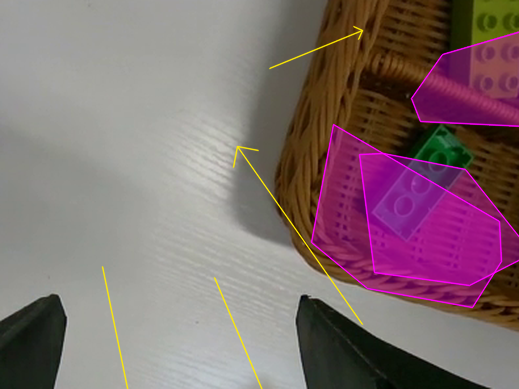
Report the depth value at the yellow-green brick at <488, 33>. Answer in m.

0.279m.

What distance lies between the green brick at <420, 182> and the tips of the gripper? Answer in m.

About 0.212m straight-line.

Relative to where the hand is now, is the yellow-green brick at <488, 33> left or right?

Right, that's it.

